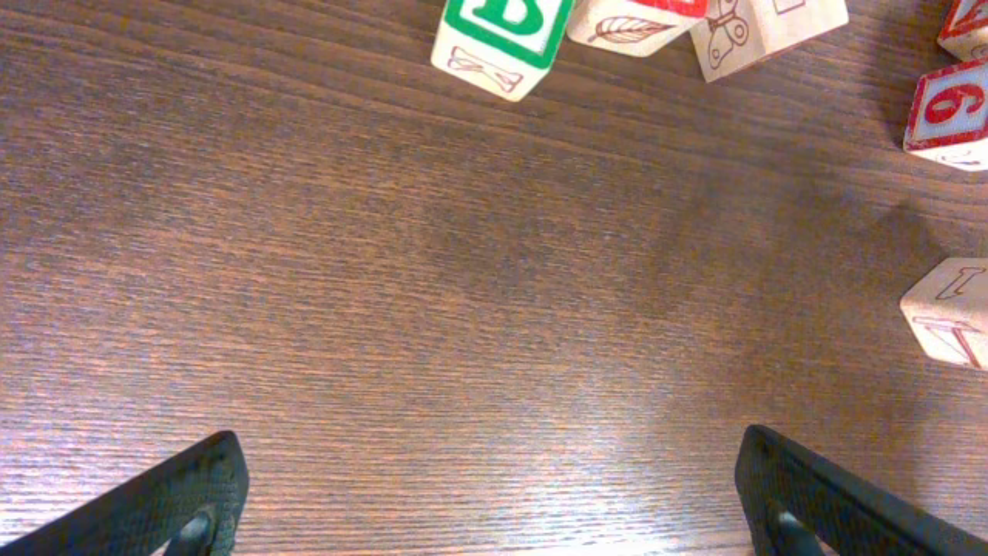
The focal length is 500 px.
For this image, determine the depth of the red-lettered pale wooden cube located at 948,115. Report lengths in inches. 6.8
on the wrist cam picture how far up or down is the red-lettered pale wooden cube located at 948,115 from where the fingers aim
Report lengths in inches. up 1.9
Left or right: which way must the jaws travel to line up with the red-lettered pale wooden cube located at 948,115? right
